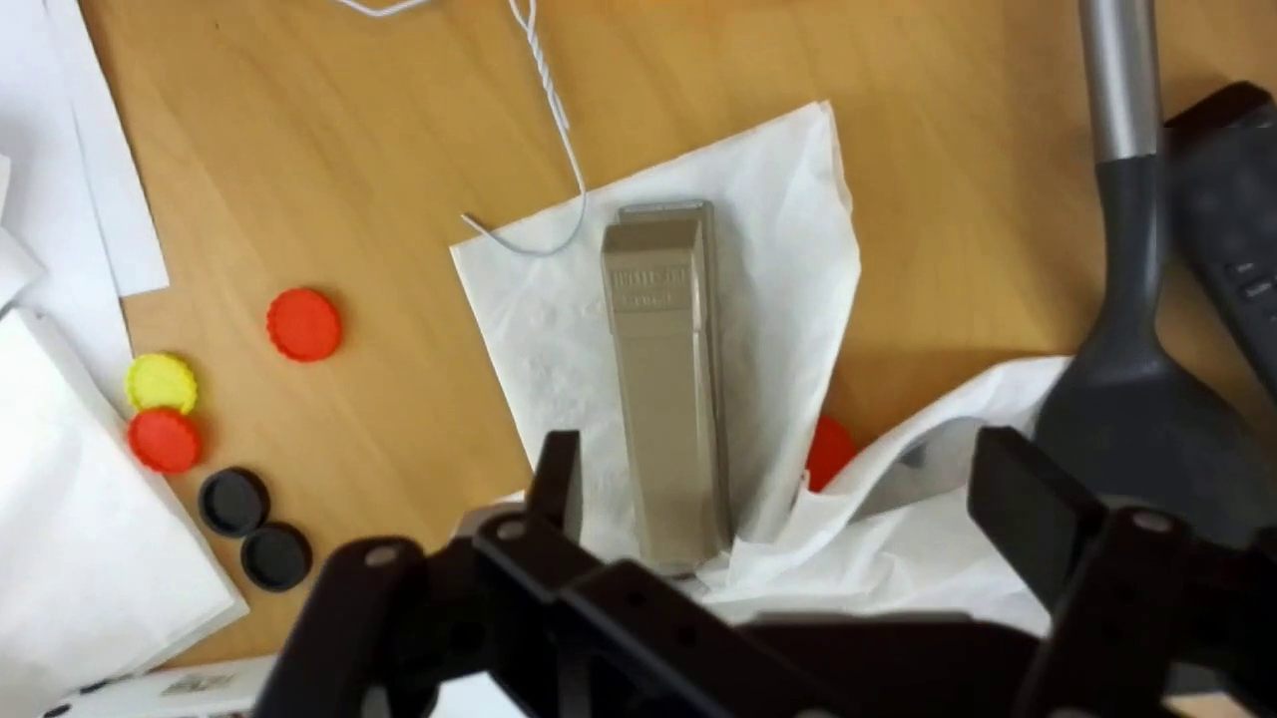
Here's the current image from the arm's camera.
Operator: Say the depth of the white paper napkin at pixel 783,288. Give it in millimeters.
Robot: I'd say 275 millimeters.
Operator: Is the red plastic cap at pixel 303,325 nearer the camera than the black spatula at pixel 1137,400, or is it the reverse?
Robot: Pretty sure it's the black spatula.
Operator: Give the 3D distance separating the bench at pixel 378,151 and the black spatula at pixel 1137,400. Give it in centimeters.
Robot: Around 31.3 centimeters.
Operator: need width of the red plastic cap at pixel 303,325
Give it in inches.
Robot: About 1.4 inches across.
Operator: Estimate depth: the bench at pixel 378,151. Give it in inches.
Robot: Approximately 12.0 inches.
